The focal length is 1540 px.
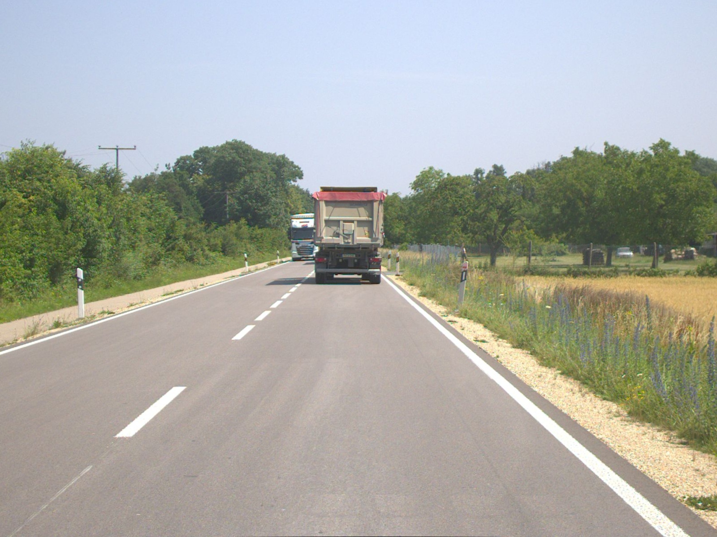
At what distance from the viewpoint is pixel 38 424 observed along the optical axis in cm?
1308

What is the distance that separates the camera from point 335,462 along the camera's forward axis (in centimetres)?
1064

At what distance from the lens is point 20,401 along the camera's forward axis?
15.2 meters

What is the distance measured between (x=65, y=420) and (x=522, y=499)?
17.9 feet

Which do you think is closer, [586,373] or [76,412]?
[76,412]

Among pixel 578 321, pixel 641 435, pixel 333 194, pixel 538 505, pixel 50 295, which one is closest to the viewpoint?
pixel 538 505

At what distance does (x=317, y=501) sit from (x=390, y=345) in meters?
13.8

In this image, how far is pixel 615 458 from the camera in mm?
11003

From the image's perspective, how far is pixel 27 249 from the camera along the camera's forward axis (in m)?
42.6

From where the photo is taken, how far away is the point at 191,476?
400 inches

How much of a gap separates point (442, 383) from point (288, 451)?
562 cm

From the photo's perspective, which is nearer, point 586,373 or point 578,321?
point 586,373

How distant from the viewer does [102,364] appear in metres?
19.7

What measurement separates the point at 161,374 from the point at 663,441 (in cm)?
713

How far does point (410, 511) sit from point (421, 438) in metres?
3.21

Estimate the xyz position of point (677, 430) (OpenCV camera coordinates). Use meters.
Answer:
(2.74, 1.39, 13.21)

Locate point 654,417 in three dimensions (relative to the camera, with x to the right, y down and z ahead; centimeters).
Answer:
(271, 136, 1405)

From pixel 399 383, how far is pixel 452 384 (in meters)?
0.58

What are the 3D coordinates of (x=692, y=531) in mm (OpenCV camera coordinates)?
(1766, 1384, 8128)

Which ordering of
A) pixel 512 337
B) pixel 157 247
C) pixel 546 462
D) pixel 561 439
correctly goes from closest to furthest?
pixel 546 462 → pixel 561 439 → pixel 512 337 → pixel 157 247

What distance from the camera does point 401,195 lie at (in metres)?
55.9

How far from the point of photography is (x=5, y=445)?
38.9 feet
